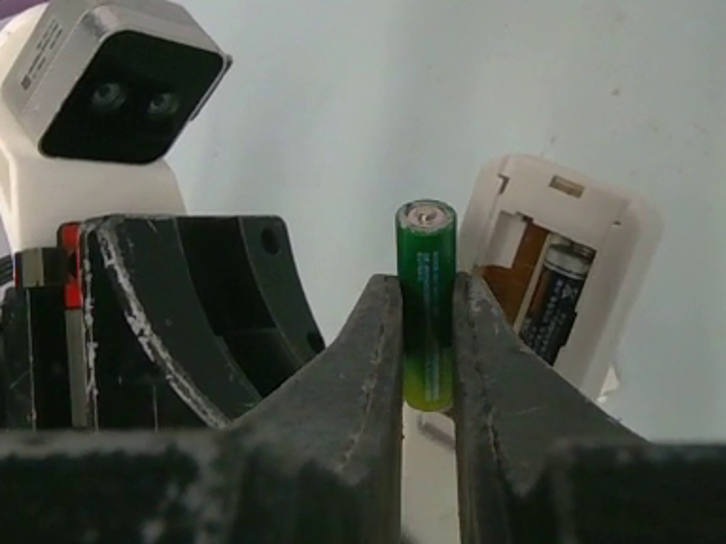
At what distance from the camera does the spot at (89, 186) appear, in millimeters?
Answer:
About 219 mm
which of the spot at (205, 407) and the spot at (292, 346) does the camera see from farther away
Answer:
The spot at (292, 346)
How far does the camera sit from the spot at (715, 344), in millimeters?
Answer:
About 404 mm
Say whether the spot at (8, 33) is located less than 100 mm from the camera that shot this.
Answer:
No
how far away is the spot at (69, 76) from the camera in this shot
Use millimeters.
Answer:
About 197 mm
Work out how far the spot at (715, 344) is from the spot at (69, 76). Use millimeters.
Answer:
About 334 mm
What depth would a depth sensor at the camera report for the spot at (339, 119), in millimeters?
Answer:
About 607 mm
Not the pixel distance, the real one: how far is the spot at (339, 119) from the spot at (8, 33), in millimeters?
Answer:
About 413 mm
